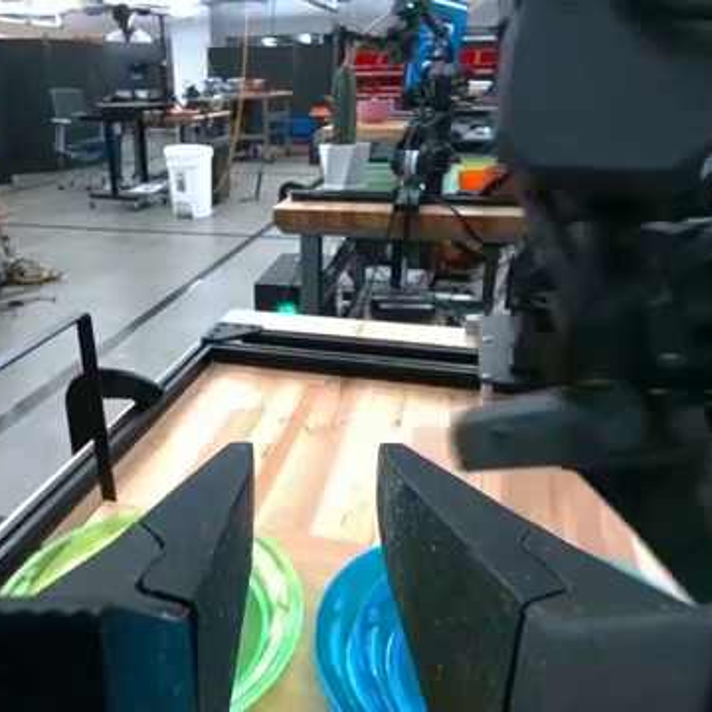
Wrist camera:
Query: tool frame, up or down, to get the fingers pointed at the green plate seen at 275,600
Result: down
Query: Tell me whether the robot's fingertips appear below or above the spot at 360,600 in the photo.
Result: above
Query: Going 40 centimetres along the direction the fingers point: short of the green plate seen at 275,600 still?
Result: no
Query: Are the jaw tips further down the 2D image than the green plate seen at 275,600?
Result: no
